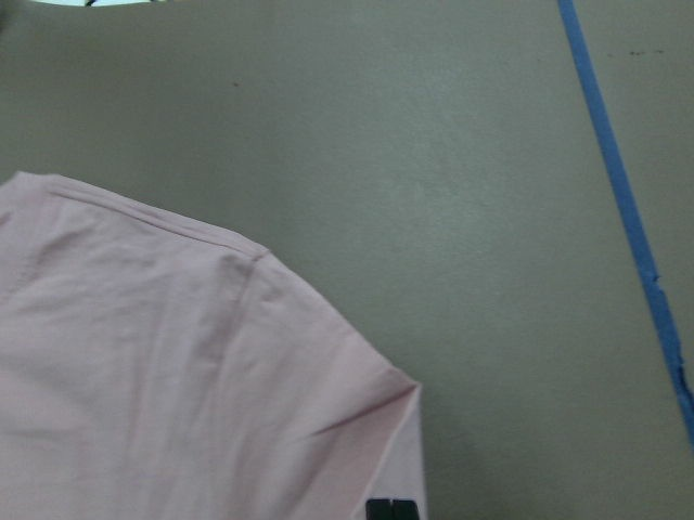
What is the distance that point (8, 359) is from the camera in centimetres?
25.2

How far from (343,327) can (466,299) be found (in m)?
0.07

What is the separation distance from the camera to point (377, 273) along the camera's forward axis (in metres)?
0.26

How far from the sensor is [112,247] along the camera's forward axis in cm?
27.4

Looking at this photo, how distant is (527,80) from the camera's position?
0.31 meters

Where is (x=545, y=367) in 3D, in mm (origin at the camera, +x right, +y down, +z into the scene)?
(95, 53, 241)

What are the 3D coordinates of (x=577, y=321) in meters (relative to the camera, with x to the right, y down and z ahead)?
(0.114, 0.031, 0.249)

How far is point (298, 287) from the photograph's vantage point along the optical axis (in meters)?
0.26

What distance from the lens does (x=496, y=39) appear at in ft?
1.05

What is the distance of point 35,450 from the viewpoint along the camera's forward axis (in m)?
0.23

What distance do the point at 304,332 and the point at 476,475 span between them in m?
0.10

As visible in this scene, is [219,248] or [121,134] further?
[121,134]

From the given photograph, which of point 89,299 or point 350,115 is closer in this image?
point 89,299

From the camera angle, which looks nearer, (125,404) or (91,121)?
(125,404)

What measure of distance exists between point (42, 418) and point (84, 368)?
2.8cm

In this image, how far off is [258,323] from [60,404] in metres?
0.10

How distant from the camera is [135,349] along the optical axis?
0.824 feet
